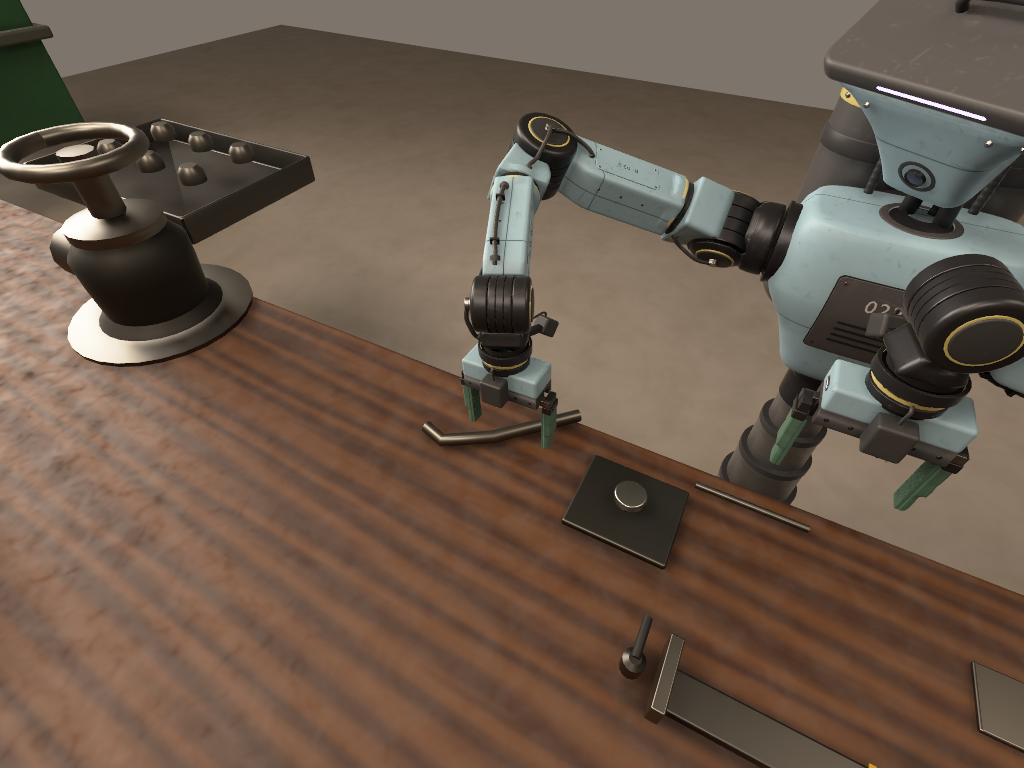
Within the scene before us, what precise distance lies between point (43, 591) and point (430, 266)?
237.9 cm

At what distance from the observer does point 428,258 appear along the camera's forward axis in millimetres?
2962

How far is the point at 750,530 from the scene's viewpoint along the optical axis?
82.3 centimetres

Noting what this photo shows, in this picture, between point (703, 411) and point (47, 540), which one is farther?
point (703, 411)

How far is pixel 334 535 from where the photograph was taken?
2.642ft

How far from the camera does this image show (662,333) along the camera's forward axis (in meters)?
2.514

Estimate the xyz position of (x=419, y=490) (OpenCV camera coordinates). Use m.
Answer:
(-0.156, 0.179, 0.866)

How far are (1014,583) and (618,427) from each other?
1339 mm

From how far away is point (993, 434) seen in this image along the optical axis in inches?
82.29

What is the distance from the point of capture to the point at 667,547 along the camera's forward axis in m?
0.785

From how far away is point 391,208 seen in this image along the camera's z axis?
11.117 feet

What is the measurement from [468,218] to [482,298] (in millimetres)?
2898

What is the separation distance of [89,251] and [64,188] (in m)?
0.826

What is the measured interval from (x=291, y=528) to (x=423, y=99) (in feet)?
16.937

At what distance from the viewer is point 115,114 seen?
4559 millimetres

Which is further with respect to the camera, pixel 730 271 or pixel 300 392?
pixel 730 271

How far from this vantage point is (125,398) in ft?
3.291

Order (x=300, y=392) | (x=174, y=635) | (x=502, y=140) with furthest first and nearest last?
(x=502, y=140) → (x=300, y=392) → (x=174, y=635)

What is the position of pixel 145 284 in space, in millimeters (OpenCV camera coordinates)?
(-741, -201, 1040)

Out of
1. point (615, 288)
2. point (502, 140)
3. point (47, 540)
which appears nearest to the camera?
point (47, 540)

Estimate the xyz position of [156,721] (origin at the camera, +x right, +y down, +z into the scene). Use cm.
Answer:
(-43.3, 41.1, 62.7)

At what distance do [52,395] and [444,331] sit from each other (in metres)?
1.622

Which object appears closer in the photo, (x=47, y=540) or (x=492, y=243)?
(x=492, y=243)
